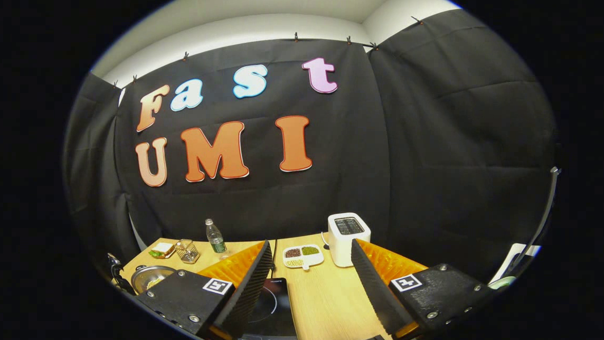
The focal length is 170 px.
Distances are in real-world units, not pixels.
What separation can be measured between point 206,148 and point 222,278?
0.834m

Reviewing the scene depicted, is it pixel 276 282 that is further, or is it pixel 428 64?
pixel 428 64

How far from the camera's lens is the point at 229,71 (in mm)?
749

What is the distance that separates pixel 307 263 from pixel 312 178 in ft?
1.532

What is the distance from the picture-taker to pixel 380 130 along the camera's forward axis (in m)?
0.876

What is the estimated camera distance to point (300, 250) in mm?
630

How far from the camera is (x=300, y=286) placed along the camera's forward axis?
1.358 feet

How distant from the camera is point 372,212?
35.09 inches

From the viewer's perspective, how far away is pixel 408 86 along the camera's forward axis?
68.7 centimetres

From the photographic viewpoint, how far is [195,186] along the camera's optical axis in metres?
0.759

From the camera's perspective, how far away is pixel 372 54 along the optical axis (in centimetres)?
86.9

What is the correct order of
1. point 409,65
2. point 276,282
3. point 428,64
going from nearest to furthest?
point 276,282 → point 428,64 → point 409,65

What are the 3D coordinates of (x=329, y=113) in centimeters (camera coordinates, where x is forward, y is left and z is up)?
(84.0, -14.1, 33.9)

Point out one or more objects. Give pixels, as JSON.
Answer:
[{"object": "pot", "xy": [147, 277]}, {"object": "cooktop", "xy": [271, 312]}]

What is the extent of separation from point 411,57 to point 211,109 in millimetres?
1174

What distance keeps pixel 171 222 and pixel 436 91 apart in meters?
1.600

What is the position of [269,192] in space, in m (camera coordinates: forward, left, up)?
(0.825, 0.164, -0.126)

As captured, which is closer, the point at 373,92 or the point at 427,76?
the point at 427,76
